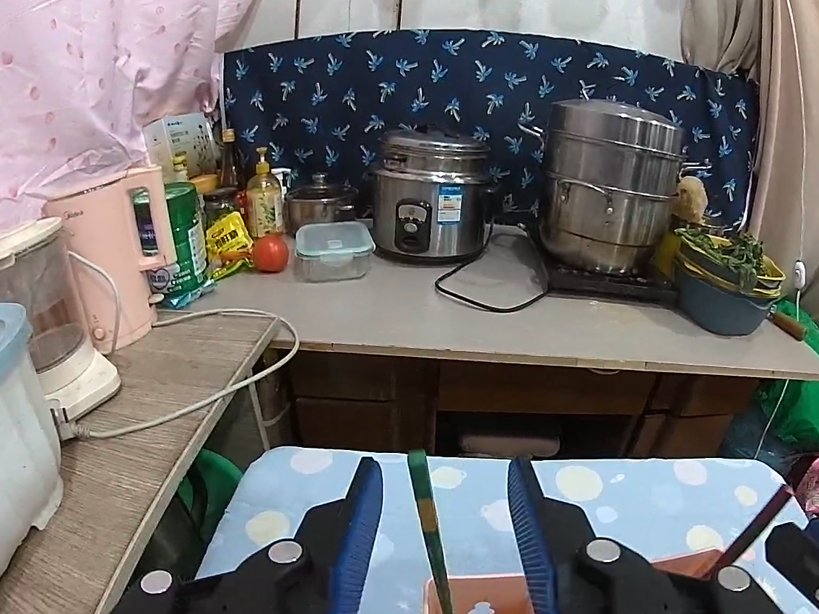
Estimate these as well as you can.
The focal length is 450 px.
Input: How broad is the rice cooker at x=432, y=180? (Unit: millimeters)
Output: 232 mm
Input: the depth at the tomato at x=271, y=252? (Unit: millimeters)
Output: 826 mm
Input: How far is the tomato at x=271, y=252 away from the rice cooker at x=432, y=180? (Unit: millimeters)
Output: 347 mm
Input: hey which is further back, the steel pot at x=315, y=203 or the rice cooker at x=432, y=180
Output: the steel pot
